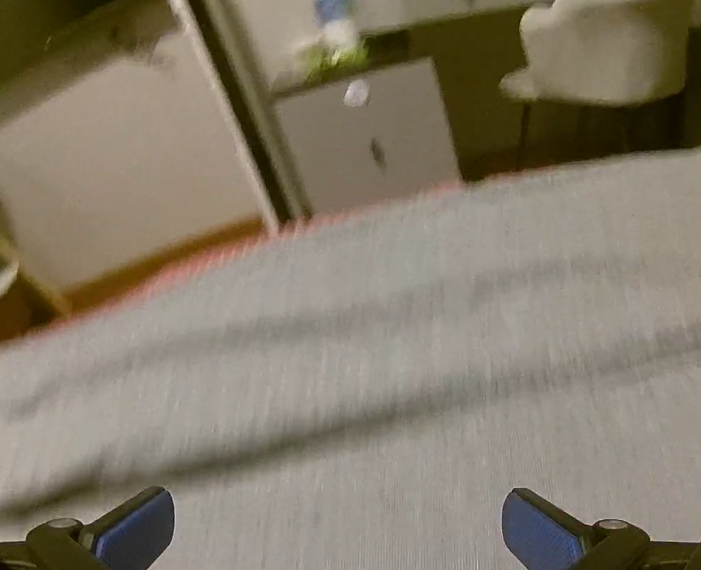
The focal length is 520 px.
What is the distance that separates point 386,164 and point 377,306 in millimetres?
1022

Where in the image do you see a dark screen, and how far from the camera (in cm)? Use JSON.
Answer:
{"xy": [46, 26], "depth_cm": 133.5}

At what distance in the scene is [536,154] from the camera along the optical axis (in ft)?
4.704

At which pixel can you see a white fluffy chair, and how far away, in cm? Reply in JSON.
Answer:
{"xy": [611, 39], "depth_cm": 93.6}

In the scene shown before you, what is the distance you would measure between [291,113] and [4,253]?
1.249 meters

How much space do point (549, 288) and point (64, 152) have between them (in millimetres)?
1784

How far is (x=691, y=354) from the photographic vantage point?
246mm

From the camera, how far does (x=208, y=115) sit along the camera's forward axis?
1.632m

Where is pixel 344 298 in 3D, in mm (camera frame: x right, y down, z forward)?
(-4, 9, 371)

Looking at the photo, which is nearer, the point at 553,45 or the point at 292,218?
the point at 553,45

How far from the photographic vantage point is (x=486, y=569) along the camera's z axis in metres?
0.187

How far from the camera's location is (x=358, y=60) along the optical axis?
126.3 cm

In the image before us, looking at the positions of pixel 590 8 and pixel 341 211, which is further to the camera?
pixel 341 211

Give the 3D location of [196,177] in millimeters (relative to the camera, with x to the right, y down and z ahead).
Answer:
(-520, -379, 1734)

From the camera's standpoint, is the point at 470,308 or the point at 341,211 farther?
the point at 341,211

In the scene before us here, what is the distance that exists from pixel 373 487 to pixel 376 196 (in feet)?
3.852

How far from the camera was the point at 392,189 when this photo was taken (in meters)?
1.356

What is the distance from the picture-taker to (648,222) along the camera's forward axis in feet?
1.181

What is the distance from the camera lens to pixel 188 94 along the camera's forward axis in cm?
159.1
